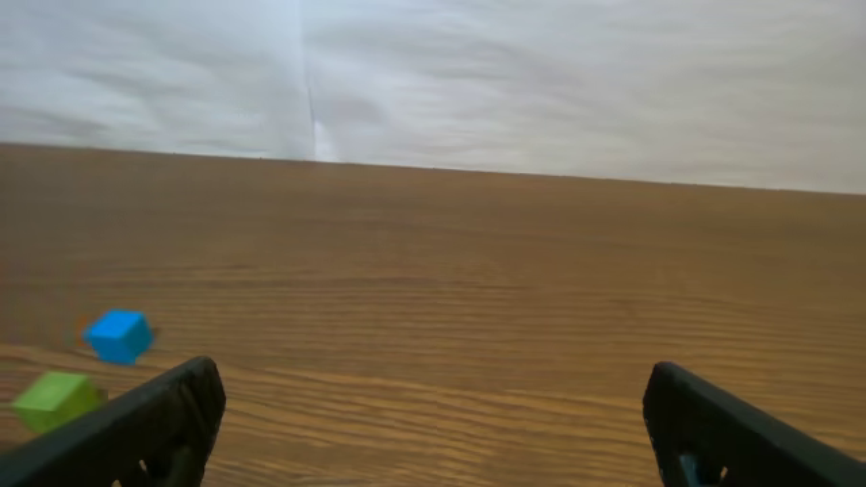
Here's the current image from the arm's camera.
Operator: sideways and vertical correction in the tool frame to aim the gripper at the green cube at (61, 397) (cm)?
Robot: 22.4 cm left, then 13.0 cm down
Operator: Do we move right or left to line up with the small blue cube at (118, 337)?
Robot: left
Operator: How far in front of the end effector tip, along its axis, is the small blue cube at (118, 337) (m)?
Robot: 0.167 m
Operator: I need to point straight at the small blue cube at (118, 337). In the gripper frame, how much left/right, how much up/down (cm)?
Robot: 22.5 cm left, then 13.0 cm down
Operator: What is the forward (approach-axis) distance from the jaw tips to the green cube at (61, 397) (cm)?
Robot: 11.2 cm
